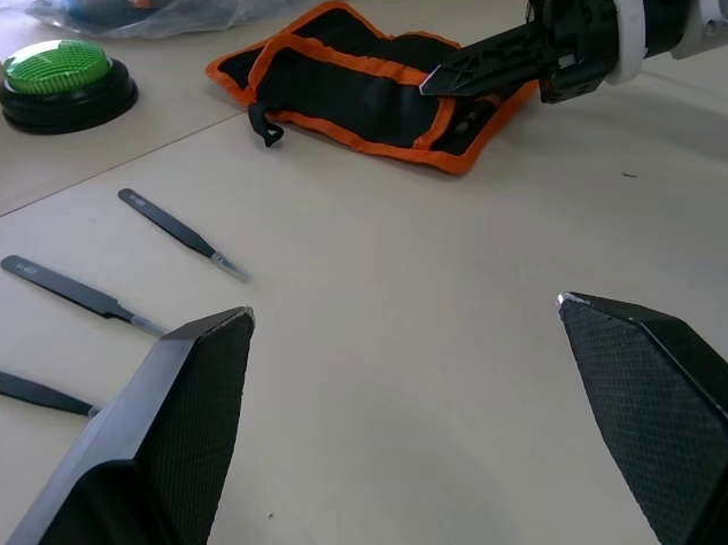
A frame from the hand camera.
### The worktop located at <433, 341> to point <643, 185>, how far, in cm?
About 17.8 cm, straight-line.

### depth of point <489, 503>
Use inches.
Around 5.9 in.

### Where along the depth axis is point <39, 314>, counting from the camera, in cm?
The depth is 20.0 cm.

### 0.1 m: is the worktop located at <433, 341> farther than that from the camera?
Yes.

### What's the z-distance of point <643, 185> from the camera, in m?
0.269 m or so.

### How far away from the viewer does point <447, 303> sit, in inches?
Point <447, 303> sits about 8.2 in away.

